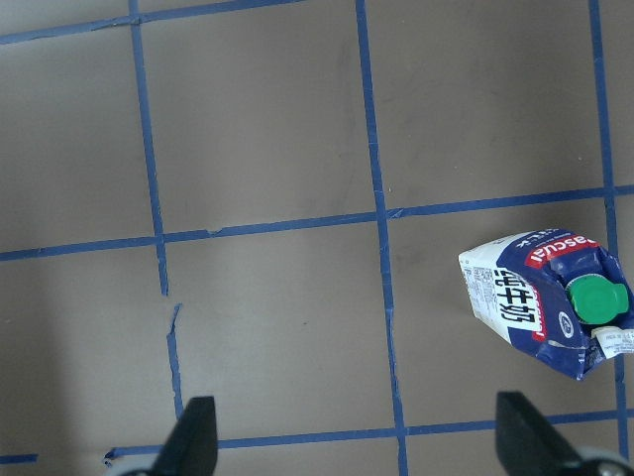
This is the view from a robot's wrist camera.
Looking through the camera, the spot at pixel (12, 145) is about 505mm away.
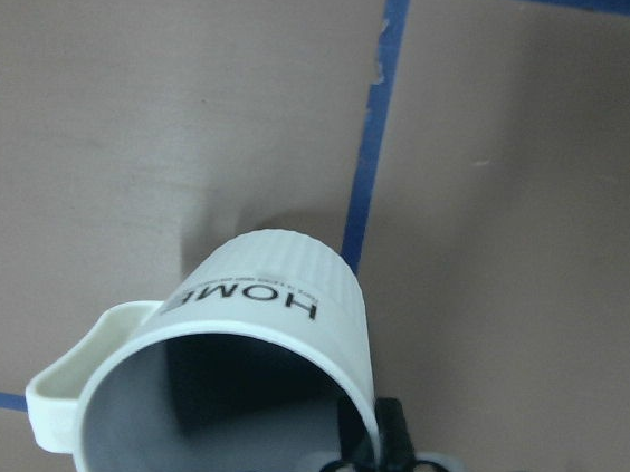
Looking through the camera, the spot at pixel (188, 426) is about 194mm away.
